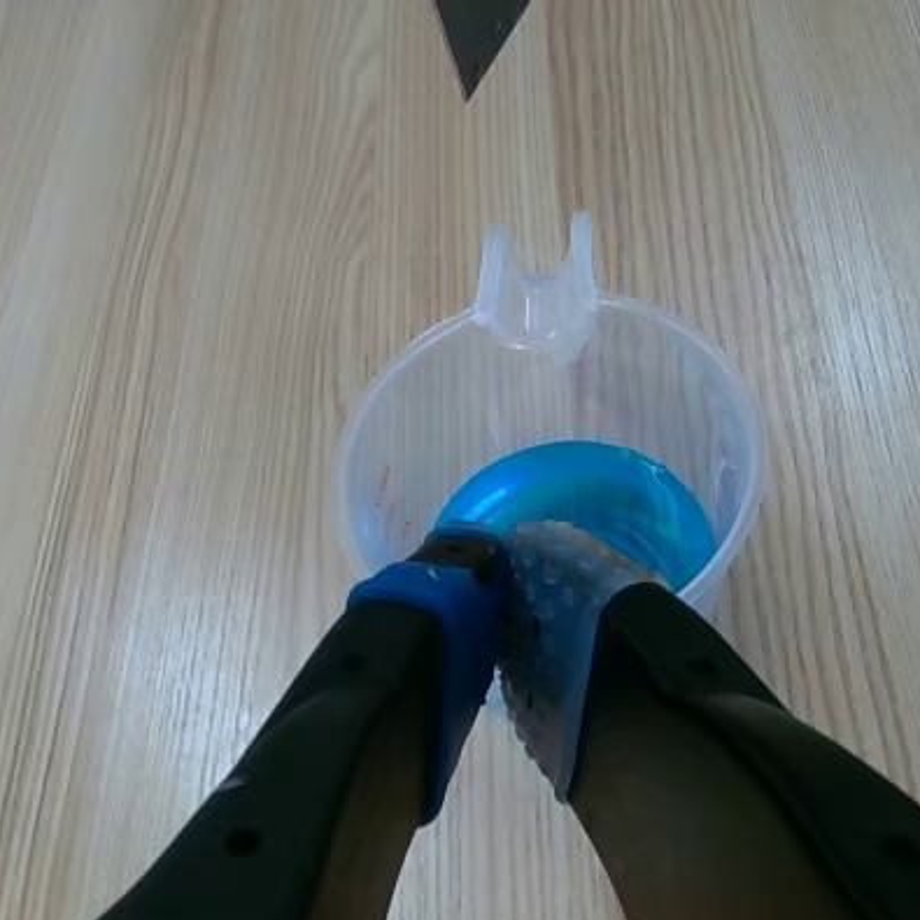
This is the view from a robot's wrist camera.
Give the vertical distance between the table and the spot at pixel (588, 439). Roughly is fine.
Around 5cm
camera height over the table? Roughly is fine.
Around 25cm
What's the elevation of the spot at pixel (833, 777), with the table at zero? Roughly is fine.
Around 17cm
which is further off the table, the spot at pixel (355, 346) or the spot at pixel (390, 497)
The spot at pixel (390, 497)
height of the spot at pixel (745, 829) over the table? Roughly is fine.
Around 17cm
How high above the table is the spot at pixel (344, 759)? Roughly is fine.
Around 18cm
